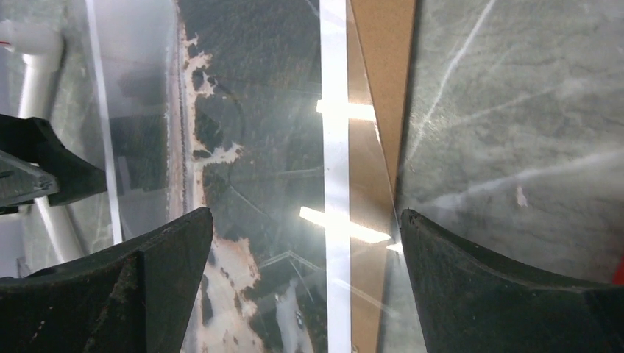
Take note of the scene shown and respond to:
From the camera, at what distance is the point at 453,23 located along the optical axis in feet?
0.434

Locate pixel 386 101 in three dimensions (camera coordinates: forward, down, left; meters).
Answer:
(0.151, -0.035, -0.033)

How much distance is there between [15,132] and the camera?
33.0 cm

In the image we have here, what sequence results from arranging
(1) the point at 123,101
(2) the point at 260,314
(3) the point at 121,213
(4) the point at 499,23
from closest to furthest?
(4) the point at 499,23
(2) the point at 260,314
(1) the point at 123,101
(3) the point at 121,213

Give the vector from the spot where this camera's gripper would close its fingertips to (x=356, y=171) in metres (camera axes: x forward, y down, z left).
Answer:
(0.016, -0.020, -0.026)

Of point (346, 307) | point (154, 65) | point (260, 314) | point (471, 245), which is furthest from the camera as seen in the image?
point (154, 65)

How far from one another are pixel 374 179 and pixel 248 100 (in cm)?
9.8

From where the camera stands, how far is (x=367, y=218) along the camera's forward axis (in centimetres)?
16.5

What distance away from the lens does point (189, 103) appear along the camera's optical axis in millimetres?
241

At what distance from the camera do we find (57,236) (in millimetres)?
421

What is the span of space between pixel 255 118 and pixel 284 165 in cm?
3.7

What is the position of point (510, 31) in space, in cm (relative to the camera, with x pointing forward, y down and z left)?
(12.2, -5.5, -7.4)

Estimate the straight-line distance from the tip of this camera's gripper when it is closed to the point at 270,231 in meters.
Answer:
0.065

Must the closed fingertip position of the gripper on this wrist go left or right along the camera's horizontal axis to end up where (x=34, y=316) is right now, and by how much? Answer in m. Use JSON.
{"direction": "left", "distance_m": 0.045}

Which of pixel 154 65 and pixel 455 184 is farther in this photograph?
pixel 154 65

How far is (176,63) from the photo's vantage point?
0.245 meters

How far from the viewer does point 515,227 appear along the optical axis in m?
0.130

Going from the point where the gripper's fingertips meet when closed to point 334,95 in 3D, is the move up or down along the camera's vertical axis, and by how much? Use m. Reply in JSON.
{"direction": "up", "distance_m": 0.060}

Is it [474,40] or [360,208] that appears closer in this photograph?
[474,40]

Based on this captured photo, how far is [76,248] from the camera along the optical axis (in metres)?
0.428

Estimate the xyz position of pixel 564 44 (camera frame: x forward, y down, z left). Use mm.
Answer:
(113, -47, -88)

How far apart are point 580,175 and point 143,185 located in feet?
1.048

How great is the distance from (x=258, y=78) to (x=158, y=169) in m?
0.144

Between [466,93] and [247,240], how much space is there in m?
0.163

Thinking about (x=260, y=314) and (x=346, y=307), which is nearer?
(x=346, y=307)

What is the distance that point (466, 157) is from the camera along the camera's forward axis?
13.7 centimetres

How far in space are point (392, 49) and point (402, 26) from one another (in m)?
0.011
